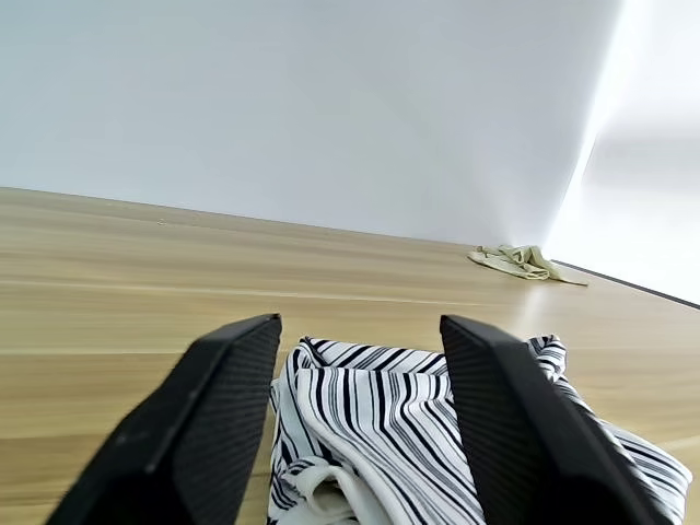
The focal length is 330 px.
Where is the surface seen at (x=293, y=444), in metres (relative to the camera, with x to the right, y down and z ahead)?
(-0.031, 0.079, 0.164)

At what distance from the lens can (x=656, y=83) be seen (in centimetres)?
84.2

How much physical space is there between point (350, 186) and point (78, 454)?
2.138ft

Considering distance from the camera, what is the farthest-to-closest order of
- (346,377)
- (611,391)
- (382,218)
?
(382,218)
(611,391)
(346,377)

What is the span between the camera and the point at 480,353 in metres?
0.074

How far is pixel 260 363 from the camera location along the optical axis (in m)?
0.087

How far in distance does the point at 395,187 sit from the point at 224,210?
14.77 inches

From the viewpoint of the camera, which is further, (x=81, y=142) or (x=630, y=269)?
(x=630, y=269)

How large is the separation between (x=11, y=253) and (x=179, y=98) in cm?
35.9

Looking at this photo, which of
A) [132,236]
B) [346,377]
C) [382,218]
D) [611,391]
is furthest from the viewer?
[382,218]

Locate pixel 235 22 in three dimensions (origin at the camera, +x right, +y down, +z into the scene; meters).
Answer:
(-0.198, -0.431, 0.542)

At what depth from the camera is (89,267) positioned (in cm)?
33.6

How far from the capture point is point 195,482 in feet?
0.185

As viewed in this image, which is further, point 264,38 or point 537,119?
point 537,119

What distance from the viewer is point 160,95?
1.771ft

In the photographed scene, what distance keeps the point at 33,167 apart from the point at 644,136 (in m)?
1.337

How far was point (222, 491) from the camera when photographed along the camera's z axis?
0.216ft

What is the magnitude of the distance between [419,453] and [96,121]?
66.5 cm

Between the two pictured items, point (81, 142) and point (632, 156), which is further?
point (632, 156)

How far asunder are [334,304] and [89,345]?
0.701 feet

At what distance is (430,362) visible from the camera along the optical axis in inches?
9.87

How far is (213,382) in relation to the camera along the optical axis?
62mm

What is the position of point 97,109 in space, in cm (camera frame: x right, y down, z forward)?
(-40.7, -27.6, 51.8)
